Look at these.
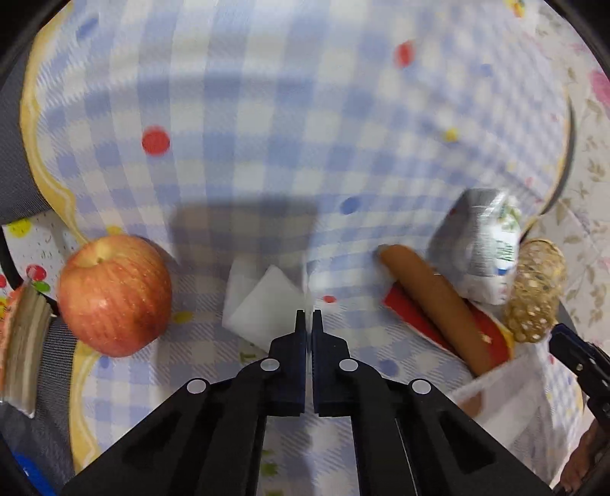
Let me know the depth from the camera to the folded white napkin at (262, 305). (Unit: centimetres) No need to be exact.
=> 13 cm.
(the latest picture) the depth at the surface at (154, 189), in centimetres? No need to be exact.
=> 10 cm.
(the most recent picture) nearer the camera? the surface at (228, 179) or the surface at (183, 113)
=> The surface at (183, 113).
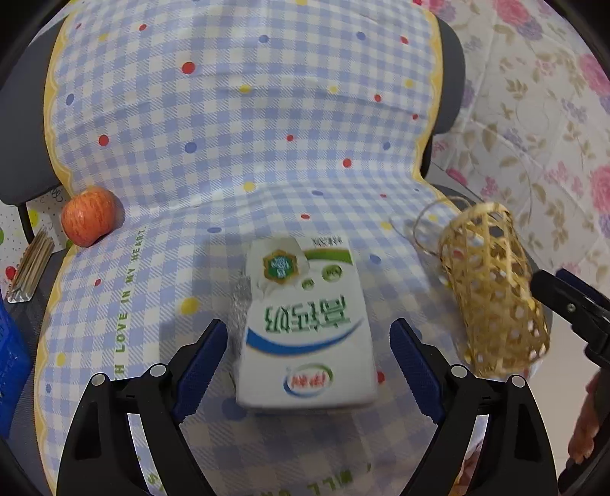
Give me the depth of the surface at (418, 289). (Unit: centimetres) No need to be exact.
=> 20 cm.
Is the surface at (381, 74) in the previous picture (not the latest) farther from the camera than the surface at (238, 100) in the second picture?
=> No.
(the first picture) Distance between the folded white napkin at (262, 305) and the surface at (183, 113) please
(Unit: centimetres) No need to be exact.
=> 11 cm.
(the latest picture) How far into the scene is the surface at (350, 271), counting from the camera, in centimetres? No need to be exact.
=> 14 cm.
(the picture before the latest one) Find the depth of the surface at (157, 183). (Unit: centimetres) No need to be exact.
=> 10 cm.
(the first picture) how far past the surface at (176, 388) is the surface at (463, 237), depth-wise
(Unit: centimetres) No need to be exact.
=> 7 cm.
